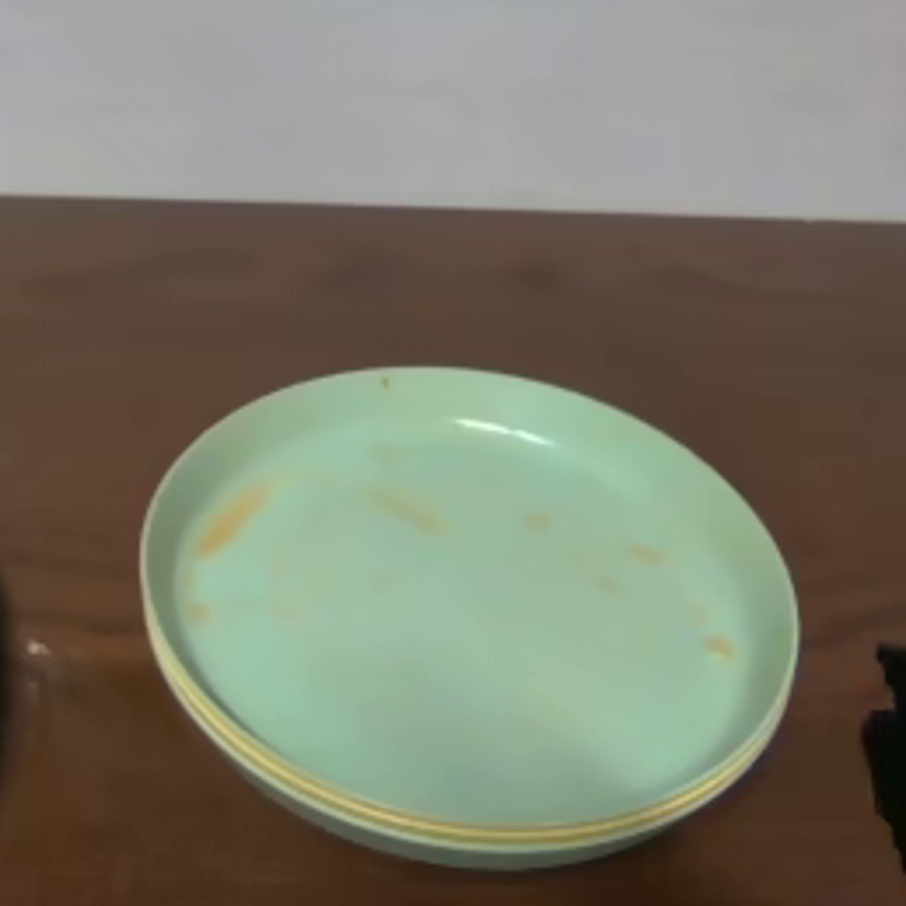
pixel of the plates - (470, 606)
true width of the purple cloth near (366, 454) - Not in frame
